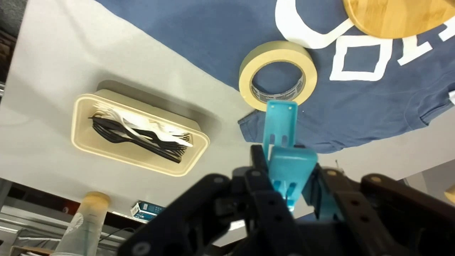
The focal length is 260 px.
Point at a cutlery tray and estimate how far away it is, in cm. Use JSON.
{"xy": [140, 156], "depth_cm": 52.5}
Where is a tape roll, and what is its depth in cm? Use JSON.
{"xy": [245, 76], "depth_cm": 38.0}
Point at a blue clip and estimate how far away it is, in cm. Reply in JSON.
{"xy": [292, 164], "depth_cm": 13.9}
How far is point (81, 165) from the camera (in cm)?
61.2
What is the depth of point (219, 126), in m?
0.507
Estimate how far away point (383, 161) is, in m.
0.584
